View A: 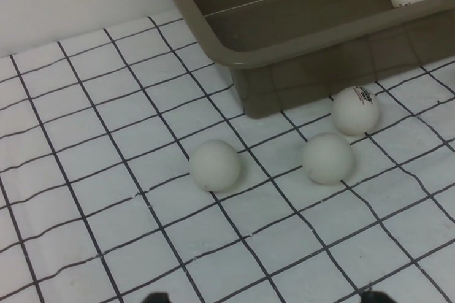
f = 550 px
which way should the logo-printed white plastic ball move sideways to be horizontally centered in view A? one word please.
Left
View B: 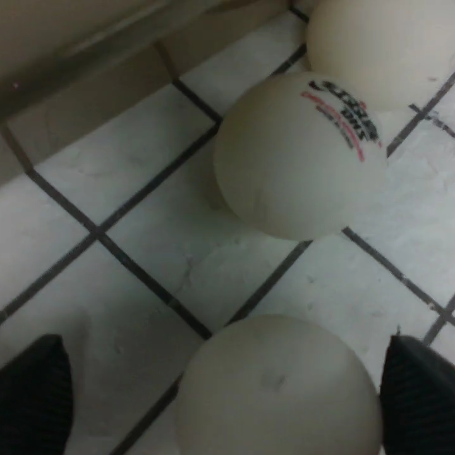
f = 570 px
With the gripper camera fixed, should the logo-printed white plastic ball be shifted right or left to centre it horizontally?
Left
